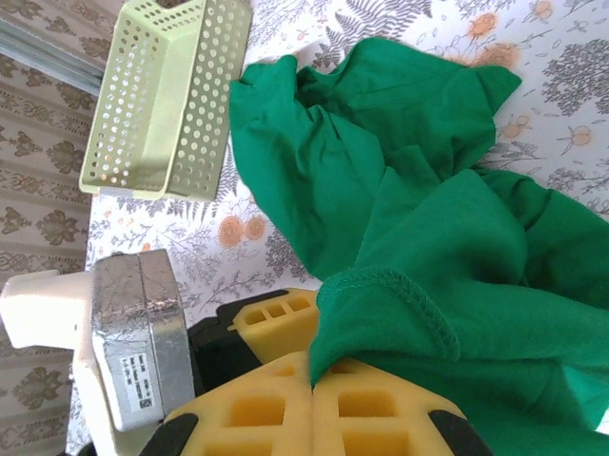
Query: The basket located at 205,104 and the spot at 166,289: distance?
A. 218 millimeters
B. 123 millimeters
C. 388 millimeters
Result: C. 388 millimeters
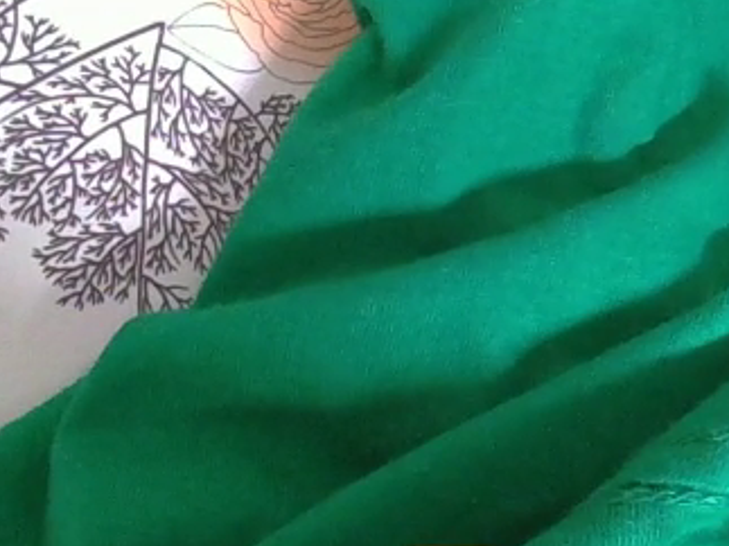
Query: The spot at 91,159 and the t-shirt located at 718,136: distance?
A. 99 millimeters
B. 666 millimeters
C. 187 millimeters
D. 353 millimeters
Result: A. 99 millimeters
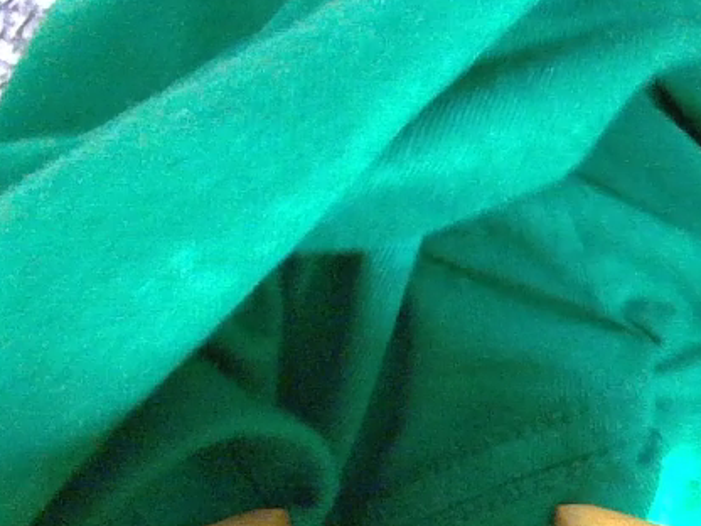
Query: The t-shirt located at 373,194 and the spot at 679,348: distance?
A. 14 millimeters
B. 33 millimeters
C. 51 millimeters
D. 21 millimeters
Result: C. 51 millimeters
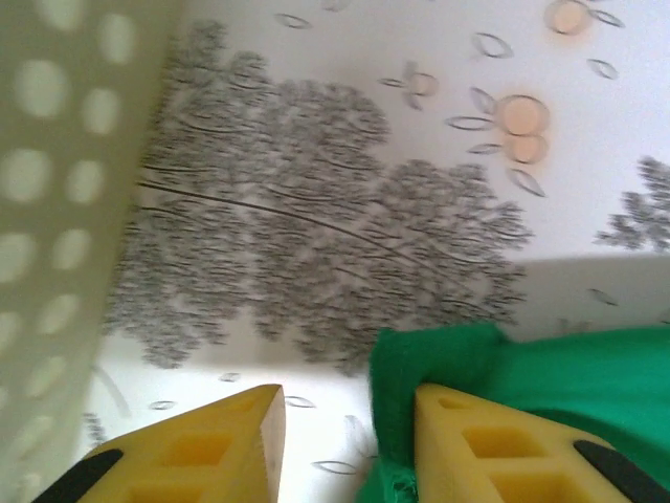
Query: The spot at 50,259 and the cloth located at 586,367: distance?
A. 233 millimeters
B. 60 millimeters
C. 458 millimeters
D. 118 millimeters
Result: D. 118 millimeters
